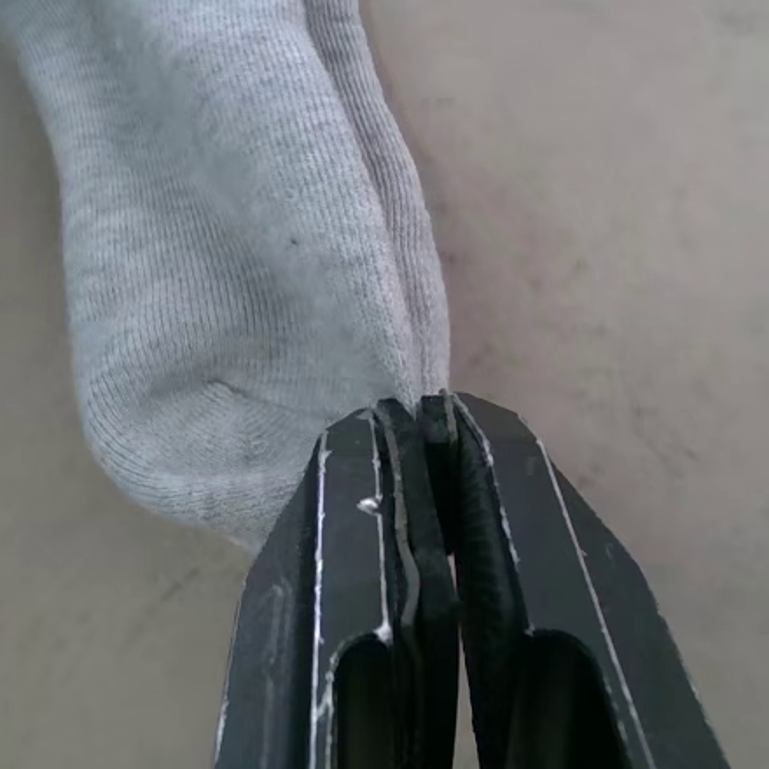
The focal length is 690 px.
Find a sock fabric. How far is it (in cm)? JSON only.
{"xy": [254, 275], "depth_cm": 12.7}
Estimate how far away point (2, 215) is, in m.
0.160
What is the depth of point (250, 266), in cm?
12.7
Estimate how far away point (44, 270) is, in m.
0.149
